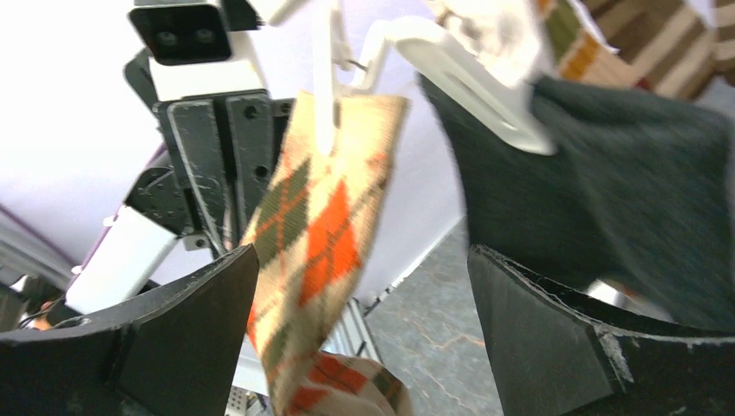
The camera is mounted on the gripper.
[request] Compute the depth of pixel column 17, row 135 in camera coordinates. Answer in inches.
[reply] 24 in
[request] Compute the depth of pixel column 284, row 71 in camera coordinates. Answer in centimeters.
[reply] 68 cm
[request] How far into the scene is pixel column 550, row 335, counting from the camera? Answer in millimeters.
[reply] 84 mm
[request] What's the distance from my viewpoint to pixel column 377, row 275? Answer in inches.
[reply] 33 in
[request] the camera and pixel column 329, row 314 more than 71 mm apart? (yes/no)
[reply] yes
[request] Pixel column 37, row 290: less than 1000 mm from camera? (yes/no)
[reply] yes
